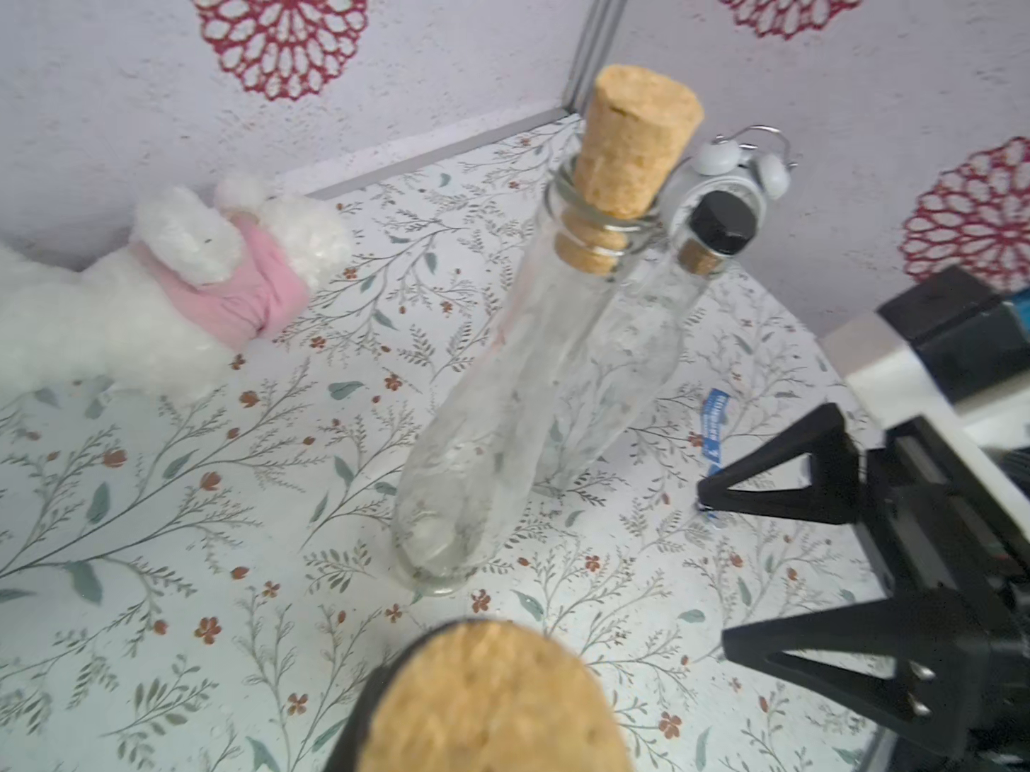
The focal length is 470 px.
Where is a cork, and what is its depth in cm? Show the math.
Pixel: (495, 762)
Endpoints: (368, 735), (621, 735)
Apparent size = 621 - 368 = 253 px
Real size ~ 3.4 cm
Distance = focal length * real size / apparent size = 470 * 3.4 / 253 = 6.3 cm
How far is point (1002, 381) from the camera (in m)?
0.145
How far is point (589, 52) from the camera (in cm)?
69.2
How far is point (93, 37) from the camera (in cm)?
35.4
